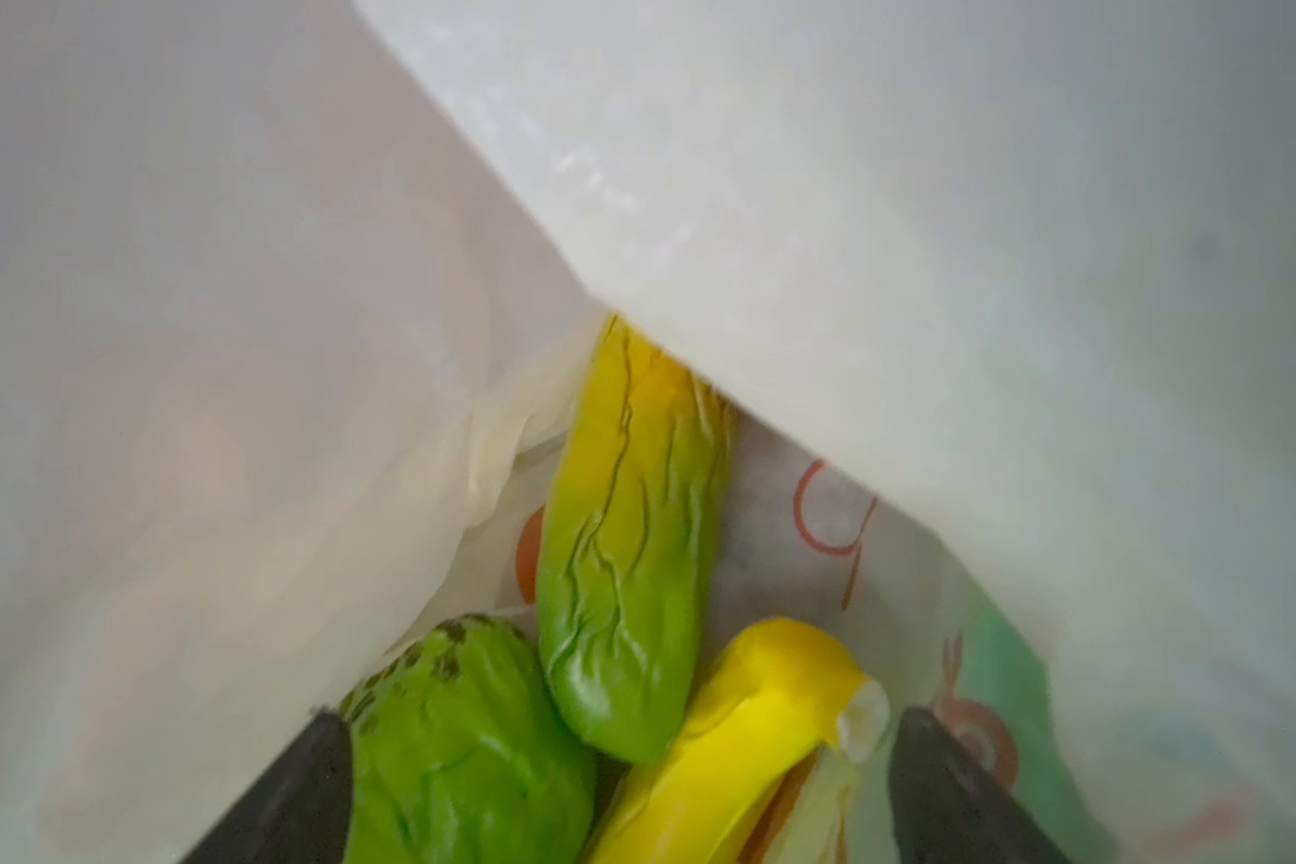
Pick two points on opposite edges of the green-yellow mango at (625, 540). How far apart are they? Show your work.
Real span ≈ 4.6 cm
Opposite edges: (544, 526), (716, 556)
Span in the image = sqrt((716 - 544)^2 + (556 - 526)^2) = 175 px
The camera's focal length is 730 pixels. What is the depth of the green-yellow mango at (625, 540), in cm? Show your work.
Distance = focal length * real span / span in the image = 730 * 4.6 / 175 = 19.2 cm
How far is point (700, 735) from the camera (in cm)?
17.8
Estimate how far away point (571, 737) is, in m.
0.187
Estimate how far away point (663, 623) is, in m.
0.182
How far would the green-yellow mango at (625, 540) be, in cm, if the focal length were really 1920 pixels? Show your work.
Distance = focal length * real span / span in the image = 1920 * 4.6 / 175 = 50.5 cm
